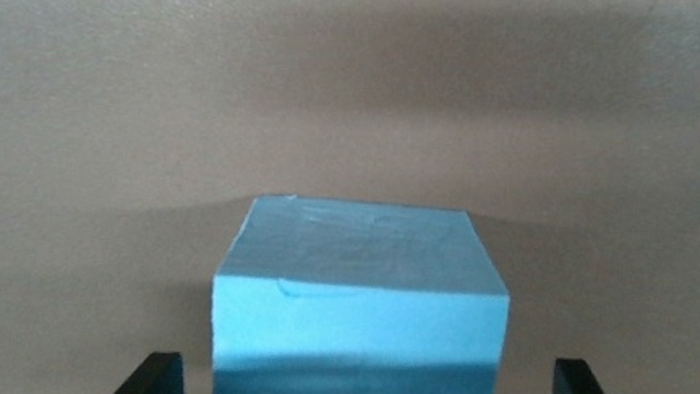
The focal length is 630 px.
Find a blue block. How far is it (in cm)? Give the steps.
Position in the image: (362, 312)
Edge pixels: (213, 357), (497, 368)
Size in the image = √((497 - 213)² + (368 - 357)²) = 284 px
Real size ≈ 5.6 cm
Distance = focal length · real size / size in the image = 630 · 5.6 / 284 = 12.4 cm
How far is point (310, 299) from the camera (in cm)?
12.0
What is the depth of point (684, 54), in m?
0.182
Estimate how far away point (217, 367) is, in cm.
12.1
